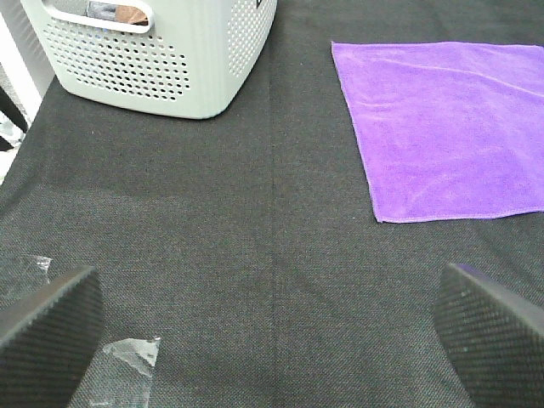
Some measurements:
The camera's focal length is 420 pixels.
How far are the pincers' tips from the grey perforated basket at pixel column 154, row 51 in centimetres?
39.8 cm.

